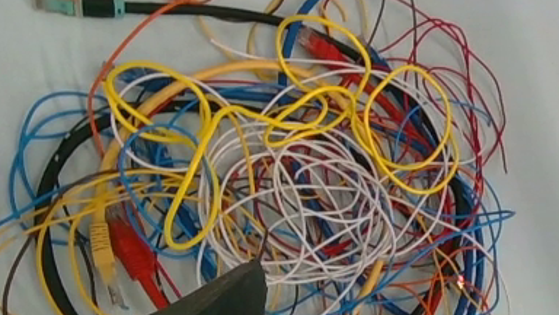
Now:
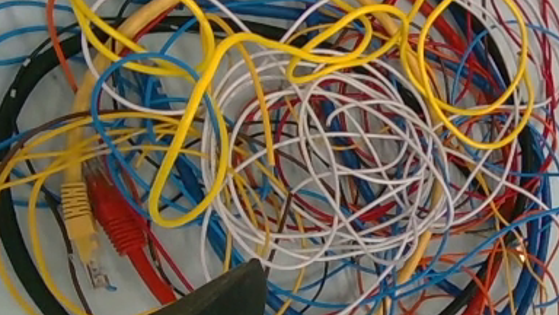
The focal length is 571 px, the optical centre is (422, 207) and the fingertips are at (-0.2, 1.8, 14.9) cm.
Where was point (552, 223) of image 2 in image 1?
[484, 258]
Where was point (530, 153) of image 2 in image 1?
[462, 201]
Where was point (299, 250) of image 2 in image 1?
[273, 275]
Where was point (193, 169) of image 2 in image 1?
[191, 214]
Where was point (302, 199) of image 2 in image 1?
[275, 236]
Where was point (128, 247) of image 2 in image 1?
[139, 273]
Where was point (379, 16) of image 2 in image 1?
[333, 96]
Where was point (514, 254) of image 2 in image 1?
[452, 282]
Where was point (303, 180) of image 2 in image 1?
[277, 220]
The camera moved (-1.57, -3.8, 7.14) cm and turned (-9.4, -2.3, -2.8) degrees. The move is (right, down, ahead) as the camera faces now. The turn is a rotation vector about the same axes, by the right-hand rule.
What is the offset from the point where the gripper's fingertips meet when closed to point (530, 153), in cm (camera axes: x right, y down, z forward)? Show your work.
In image 1: (462, 201)
Lens distortion: small
Corrected for the turn = (462, 201) rotated by (9.4, 2.3, 2.8) degrees = (489, 109)
Disparity in y = 109 - 153 = -44 px
Pixels from centre = 109 - 207 = -98 px
Depth = (focal length * move down - pixels from centre * move ahead) / disparity = (571 * (-3.8) - (-98) * 7.14) / (-44) = (-2169.8 - (-699.72)) / (-44) = -1470.08 / (-44) = 33.4 cm
Right of the camera = (x - centre x) * depth / focal length = (530 - 422) * 33.4 / 571 = 6.3 cm
Down from the camera = (y - centre y) * depth / focal length = (153 - 207) * 33.4 / 571 = -3.2 cm
From the fingertips = (right, down, depth) - fingertips = (6.3, -3.2, 33.4) - (-0.2, 1.8, 14.9) = (6.5, -5.0, 18.5) cm
Is that point where the fingertips would close? no
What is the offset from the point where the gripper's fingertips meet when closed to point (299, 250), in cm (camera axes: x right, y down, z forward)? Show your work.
In image 1: (273, 275)
Lens distortion: small
Corrected for the turn = (273, 275) rotated by (9.4, 2.3, 2.8) degrees = (297, 174)
Disparity in y = 174 - 250 = -76 px
Pixels from centre = 174 - 207 = -33 px
Depth = (focal length * move down - pixels from centre * move ahead) / disparity = (571 * (-3.8) - (-33) * 7.14) / (-76) = (-2169.8 - (-235.62)) / (-76) = -1934.18 / (-76) = 25.4 cm
Right of the camera = (x - centre x) * depth / focal length = (299 - 422) * 25.4 / 571 = -5.5 cm
Down from the camera = (y - centre y) * depth / focal length = (250 - 207) * 25.4 / 571 = 1.9 cm
From the fingertips = (right, down, depth) - fingertips = (-5.5, 1.9, 25.4) - (-0.2, 1.8, 14.9) = (-5.3, 0.1, 10.5) cm
Is that point where the fingertips would close? no
